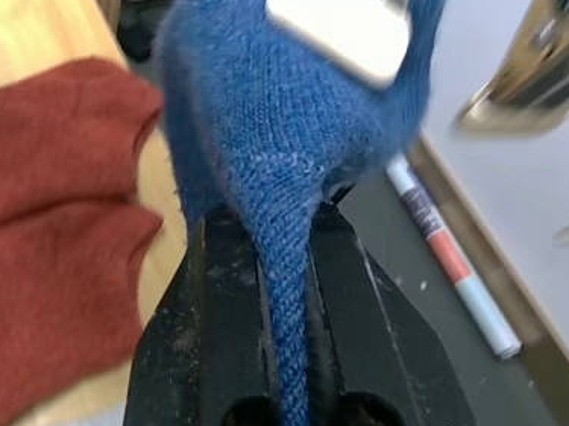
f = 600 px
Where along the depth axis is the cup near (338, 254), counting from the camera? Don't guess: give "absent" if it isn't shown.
absent
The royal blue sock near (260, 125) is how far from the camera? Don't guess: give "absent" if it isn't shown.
~8.8 centimetres
